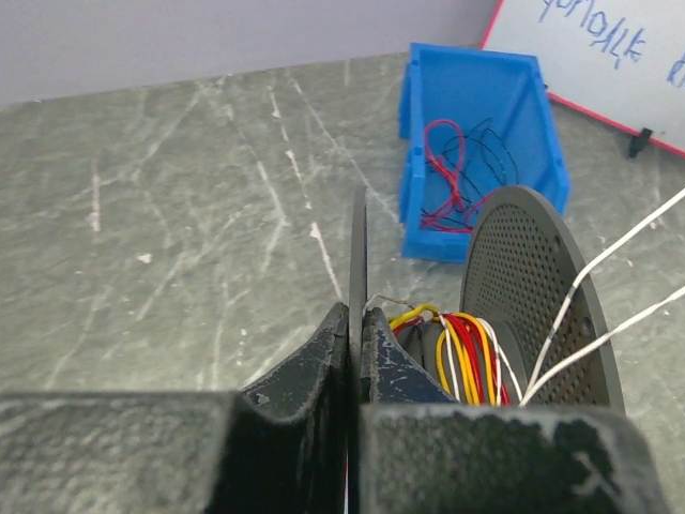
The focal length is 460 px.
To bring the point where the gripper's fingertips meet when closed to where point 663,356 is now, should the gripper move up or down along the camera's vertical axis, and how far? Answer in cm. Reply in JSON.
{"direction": "down", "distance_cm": 8.5}

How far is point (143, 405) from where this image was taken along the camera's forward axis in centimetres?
3.5

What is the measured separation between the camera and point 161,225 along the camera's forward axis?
51.8 centimetres

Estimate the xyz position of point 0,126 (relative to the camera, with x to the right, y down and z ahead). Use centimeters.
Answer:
(-40.7, -15.5, 58.3)

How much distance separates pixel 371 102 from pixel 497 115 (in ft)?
0.560

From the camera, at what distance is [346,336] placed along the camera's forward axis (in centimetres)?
11.4

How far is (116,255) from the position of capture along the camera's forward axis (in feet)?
1.629

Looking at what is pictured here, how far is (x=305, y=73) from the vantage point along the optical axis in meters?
0.660

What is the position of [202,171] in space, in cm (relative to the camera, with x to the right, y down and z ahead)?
(-16.3, -10.0, 55.9)

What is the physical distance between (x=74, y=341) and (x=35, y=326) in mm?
41

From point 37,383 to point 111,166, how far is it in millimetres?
254

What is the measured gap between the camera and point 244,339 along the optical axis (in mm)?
453

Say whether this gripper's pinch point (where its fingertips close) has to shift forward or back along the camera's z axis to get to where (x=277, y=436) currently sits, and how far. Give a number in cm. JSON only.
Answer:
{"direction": "back", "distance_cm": 10.5}

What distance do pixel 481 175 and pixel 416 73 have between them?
15.2 centimetres

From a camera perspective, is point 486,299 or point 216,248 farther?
point 216,248

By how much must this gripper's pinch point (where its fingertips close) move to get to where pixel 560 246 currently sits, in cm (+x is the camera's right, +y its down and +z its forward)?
(7.0, -2.2, 0.8)

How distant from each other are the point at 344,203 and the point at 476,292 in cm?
33.5

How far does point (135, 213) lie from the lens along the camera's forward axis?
20.67 inches

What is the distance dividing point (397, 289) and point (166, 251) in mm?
247

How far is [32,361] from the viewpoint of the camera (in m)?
0.437

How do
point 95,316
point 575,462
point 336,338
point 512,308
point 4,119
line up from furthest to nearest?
1. point 4,119
2. point 95,316
3. point 512,308
4. point 336,338
5. point 575,462

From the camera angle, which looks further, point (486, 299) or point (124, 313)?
point (124, 313)

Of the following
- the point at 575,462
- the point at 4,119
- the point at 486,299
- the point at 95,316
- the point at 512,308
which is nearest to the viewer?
the point at 575,462

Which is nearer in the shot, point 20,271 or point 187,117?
point 20,271

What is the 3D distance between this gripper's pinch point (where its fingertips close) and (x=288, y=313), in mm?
327

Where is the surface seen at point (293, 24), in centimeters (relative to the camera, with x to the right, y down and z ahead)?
(-6.4, -31.1, 62.3)

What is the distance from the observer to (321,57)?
0.673 m
